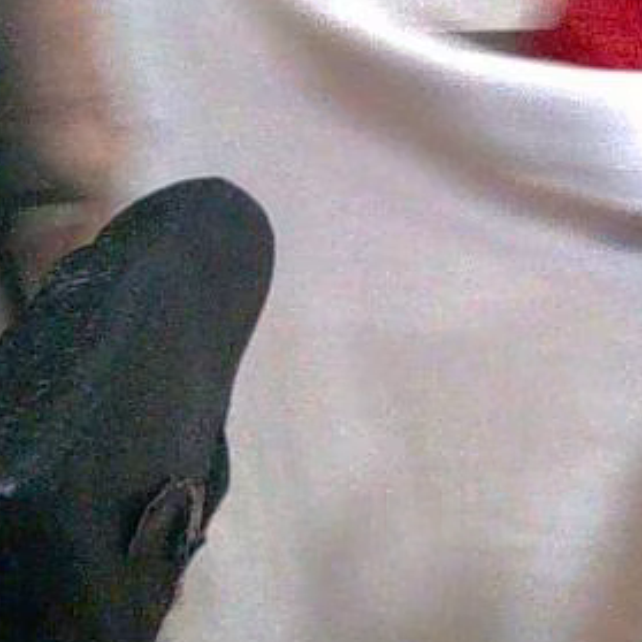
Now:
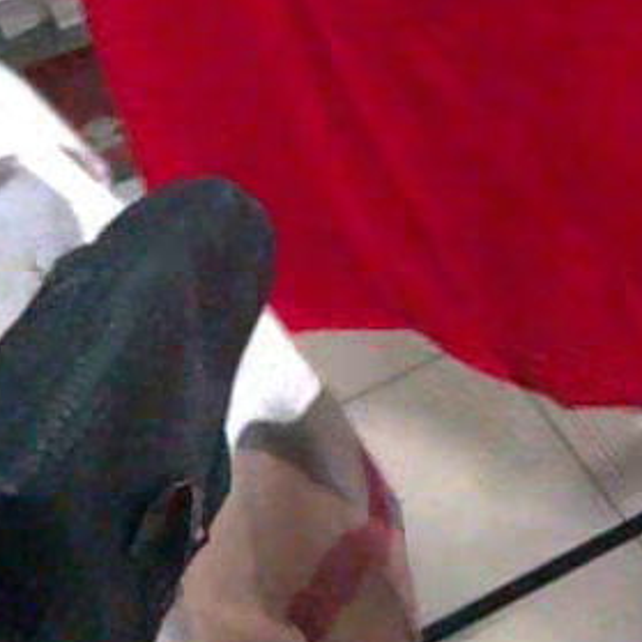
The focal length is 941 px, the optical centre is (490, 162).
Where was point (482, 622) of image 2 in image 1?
out of view
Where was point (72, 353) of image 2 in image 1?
on the gripper
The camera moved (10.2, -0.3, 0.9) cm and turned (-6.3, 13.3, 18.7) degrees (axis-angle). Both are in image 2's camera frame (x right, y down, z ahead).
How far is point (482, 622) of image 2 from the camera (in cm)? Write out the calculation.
Same point in image 1: out of view, so can't triangulate
Estimated depth ≈ 86.0 cm
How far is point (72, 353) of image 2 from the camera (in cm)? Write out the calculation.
Same point in image 1: it moves with the camera, so can't triangulate
Estimated depth ≈ 6.7 cm
